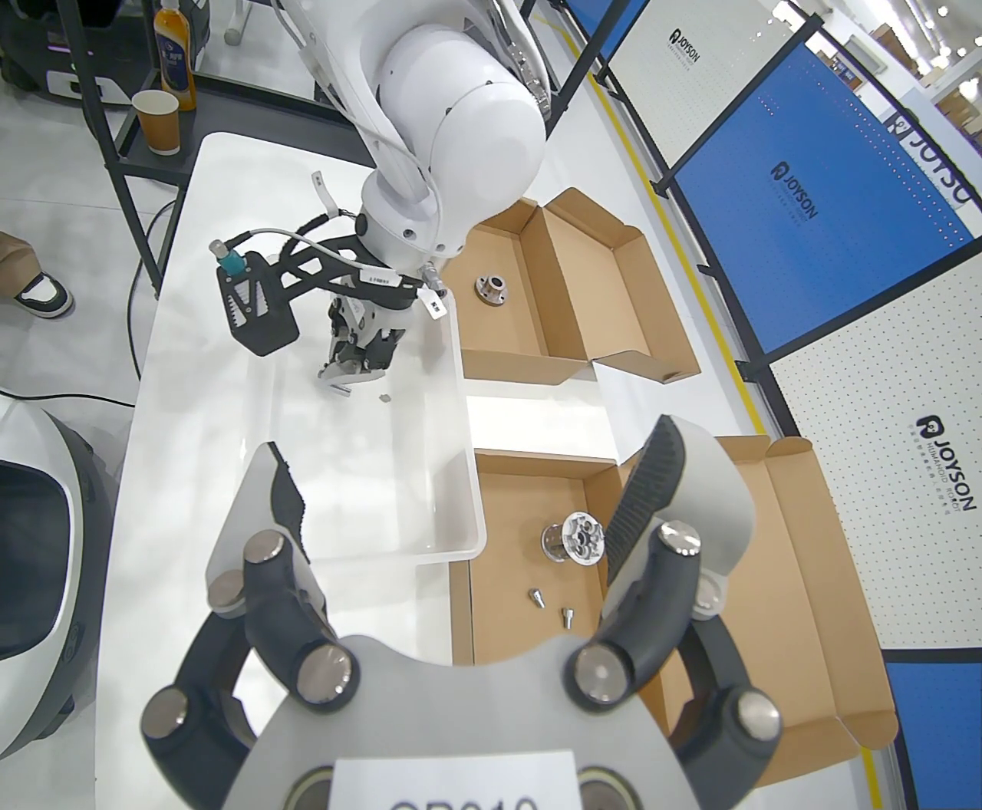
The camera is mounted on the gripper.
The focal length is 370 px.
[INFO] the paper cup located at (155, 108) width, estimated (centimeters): 5.4
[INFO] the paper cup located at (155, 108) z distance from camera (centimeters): 48.5
